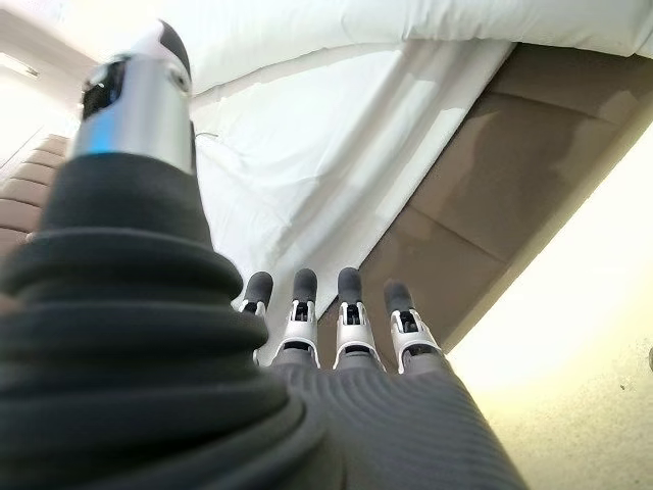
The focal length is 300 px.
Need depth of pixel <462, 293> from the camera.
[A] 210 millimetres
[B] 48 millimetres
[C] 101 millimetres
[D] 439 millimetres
D
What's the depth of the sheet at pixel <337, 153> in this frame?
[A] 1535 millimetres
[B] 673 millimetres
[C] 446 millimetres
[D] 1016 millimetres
C
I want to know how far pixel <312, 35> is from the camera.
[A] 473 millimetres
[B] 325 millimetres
A
